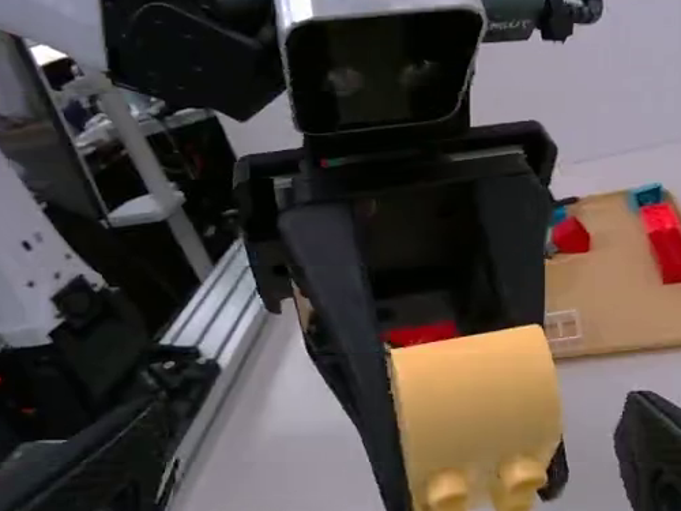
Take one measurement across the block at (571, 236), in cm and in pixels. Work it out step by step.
True size ≈ 4.0 cm
Edges: (571, 217), (571, 252)
Size in pixels = 252 − 217 = 35 px
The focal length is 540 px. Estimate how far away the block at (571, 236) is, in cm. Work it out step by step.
Depth = focal length × true size ÷ size in pixels = 540 × 4.0 ÷ 35 = 61.7 cm
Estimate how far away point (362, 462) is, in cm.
44.9
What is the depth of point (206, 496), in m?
0.466
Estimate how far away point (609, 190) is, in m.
0.698
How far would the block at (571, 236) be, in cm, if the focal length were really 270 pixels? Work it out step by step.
Depth = focal length × true size ÷ size in pixels = 270 × 4.0 ÷ 35 = 30.9 cm
